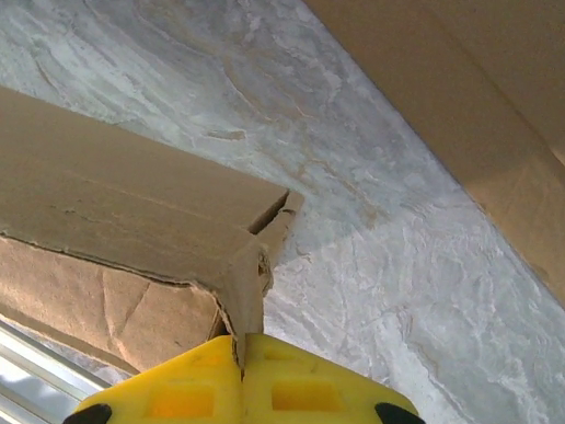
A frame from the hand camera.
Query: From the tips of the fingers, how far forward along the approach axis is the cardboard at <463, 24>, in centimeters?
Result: 19.3 centimeters ahead.
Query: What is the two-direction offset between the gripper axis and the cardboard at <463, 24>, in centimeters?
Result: To center the cardboard at <463, 24> on the tool axis, the gripper moves 13.0 centimeters to the right and 5.7 centimeters up.
